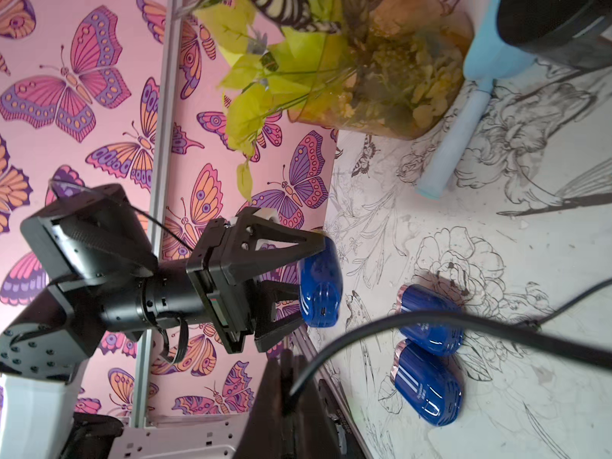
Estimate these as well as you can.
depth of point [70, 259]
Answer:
18.0 cm
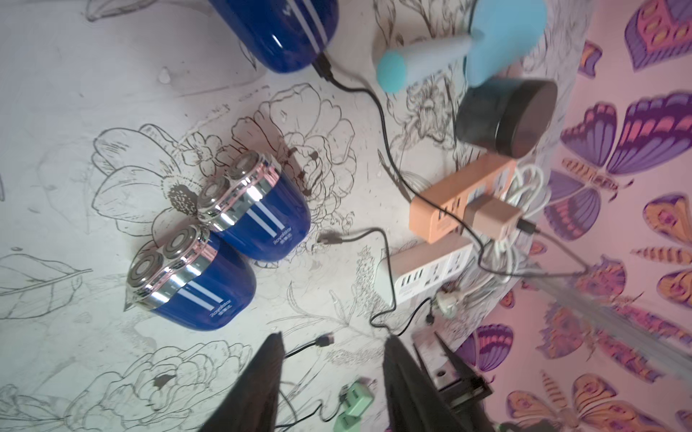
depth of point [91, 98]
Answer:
11.5 cm
